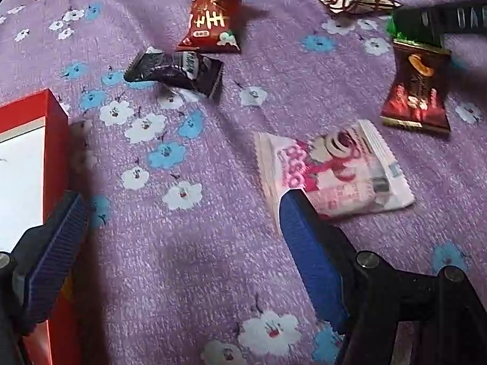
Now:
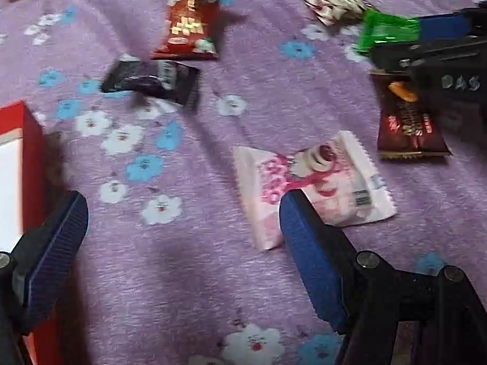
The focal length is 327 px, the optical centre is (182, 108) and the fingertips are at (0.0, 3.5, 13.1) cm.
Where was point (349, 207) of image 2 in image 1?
[368, 193]
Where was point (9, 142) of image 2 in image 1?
[33, 131]
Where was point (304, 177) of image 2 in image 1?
[323, 162]
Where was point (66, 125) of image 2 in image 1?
[90, 115]
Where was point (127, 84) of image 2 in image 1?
[151, 74]
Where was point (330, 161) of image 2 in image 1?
[349, 148]
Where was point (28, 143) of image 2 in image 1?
[51, 133]
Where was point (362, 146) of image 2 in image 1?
[380, 135]
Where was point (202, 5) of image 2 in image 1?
out of view
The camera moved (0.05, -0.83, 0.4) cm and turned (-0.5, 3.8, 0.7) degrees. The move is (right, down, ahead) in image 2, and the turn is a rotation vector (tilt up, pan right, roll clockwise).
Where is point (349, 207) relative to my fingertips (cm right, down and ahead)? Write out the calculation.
Match in image 1: (368, 193)
Lens distortion: large, but it mostly cancels out here
Corrected for the turn = (368, 193) rotated by (0.5, -3.8, -0.7) degrees = (341, 185)
Disparity in y = 185 - 207 = -22 px
Pixels from centre = 185 - 108 = 77 px
Depth = (focal length * move down - pixels from centre * move ahead) / disparity = (327 * (-0.83) - 77 * 0.4) / (-22) = (-271.41 - 30.8) / (-22) = -302.21 / (-22) = 13.7 cm
Right of the camera: about 8.0 cm
Down from the camera: about 4.8 cm
Offset = (right, down, depth) - fingertips = (8.0, 4.8, 13.7) - (0.0, 3.5, 13.1) = (8.0, 1.3, 0.6) cm
Between the fingers? no
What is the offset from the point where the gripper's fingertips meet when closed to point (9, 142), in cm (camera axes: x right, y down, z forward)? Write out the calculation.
Match in image 1: (33, 131)
Lens distortion: too large to triangulate
Depth by eye: about 21.2 cm
Right of the camera: about -12.5 cm
Down from the camera: about 2.5 cm
Offset = (right, down, depth) - fingertips = (-12.5, 2.5, 21.2) - (0.0, 3.5, 13.1) = (-12.5, -1.0, 8.1) cm
Between the fingers? no
